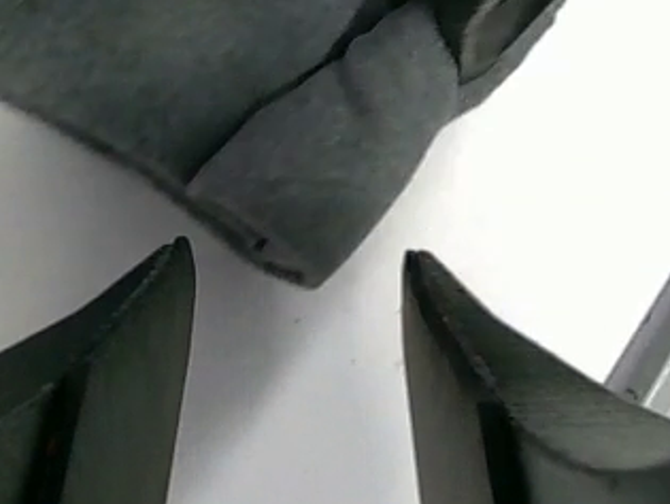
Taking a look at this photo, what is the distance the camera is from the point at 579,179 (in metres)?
0.243

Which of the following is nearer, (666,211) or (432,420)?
(432,420)

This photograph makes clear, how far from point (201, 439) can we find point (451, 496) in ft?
0.342

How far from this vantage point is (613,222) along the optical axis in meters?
0.251

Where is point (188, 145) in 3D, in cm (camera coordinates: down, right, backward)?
(-2.3, -3.1, -17.7)

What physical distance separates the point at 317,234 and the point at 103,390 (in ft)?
0.261

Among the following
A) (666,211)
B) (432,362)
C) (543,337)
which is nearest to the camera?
(432,362)

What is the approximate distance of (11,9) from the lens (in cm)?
15.8

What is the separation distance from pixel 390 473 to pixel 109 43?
12.4cm

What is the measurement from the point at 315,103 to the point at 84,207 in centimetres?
5.3

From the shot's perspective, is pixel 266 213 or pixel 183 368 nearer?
pixel 183 368

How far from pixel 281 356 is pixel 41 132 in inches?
2.91

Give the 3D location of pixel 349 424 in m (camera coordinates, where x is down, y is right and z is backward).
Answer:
(0.041, 0.004, -0.207)

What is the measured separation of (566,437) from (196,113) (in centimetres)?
12.6

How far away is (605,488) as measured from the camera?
0.043 metres

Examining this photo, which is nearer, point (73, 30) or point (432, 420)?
point (432, 420)

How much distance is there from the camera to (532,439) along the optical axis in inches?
2.79

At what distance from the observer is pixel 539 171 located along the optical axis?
9.26 inches

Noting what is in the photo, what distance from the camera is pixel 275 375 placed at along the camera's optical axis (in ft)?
0.644

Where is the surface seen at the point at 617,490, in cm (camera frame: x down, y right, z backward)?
(1.2, 1.4, -4.3)

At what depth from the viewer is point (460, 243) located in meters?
0.222

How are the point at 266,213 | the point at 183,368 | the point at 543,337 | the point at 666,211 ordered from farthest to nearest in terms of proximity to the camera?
the point at 666,211 > the point at 543,337 > the point at 266,213 > the point at 183,368

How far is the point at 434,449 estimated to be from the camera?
0.108 metres
